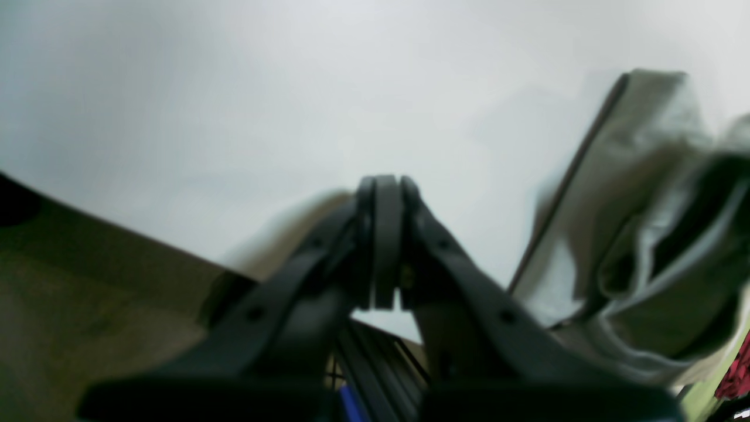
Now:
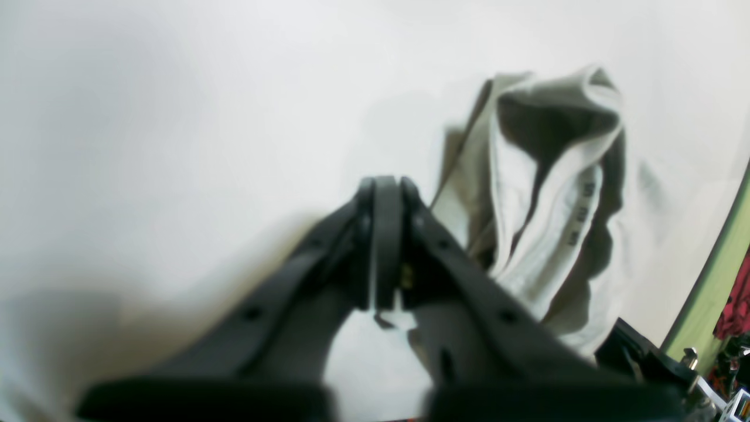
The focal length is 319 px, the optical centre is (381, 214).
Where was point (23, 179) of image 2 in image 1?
out of view
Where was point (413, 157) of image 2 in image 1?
[598, 55]
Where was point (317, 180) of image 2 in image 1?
[521, 38]
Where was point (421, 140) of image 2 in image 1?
[610, 39]
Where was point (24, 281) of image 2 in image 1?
[245, 16]
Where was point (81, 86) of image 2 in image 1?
out of view
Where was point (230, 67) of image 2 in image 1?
out of view
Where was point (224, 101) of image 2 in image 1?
out of view
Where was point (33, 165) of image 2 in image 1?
out of view
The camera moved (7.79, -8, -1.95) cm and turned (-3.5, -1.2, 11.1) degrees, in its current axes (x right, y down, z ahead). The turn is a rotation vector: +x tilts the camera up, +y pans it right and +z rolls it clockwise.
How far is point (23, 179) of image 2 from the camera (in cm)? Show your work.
Match in image 1: out of view, so can't triangulate
Depth by eye: about 10.4 cm
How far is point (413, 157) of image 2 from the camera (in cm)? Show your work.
Match in image 1: (598, 55)
Lens distortion: small
Corrected for the turn = (598, 55) rotated by (3.5, 1.2, -11.1) degrees = (578, -15)
Shift in y = -15 - 157 = -172 px
Pixels from centre = -15 - 214 = -229 px
Depth = (focal length * move down - pixels from centre * move ahead) / shift = (319 * (-8) - (-229) * (-1.95)) / (-172) = (-2552 - 446.55) / (-172) = -2998.55 / (-172) = 17.4 cm
